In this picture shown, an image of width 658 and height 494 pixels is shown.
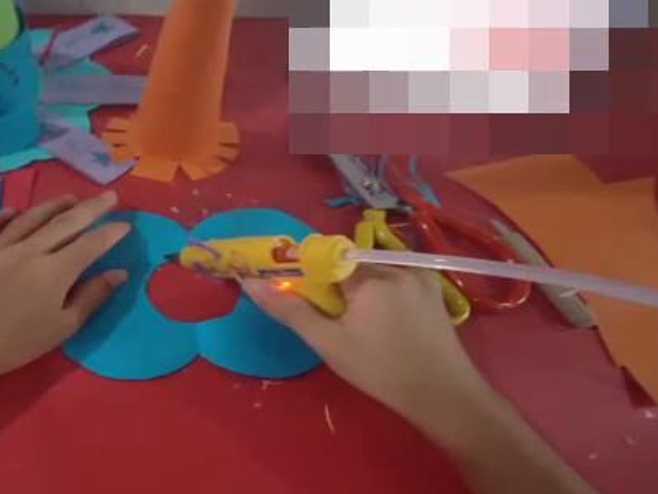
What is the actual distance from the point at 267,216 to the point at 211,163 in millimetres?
70

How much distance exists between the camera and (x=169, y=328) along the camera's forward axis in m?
0.318

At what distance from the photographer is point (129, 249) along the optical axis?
33.9cm

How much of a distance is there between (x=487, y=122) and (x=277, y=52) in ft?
1.134

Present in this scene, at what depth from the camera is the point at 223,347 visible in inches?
12.70

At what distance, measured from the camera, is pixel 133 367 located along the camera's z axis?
288 mm

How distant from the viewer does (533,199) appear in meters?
0.492

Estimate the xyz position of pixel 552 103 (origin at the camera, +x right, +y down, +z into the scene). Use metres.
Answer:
(0.204, -0.179, 0.755)

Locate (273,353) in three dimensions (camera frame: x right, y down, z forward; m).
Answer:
(-0.027, 0.083, 0.332)

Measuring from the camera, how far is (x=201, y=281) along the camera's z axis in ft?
1.136

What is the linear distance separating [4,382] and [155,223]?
7.00 inches

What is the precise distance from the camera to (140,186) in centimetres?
38.1

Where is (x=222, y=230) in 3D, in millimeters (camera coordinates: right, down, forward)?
(-67, -18, 377)

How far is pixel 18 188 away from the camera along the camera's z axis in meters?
0.347

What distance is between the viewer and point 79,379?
0.890 ft
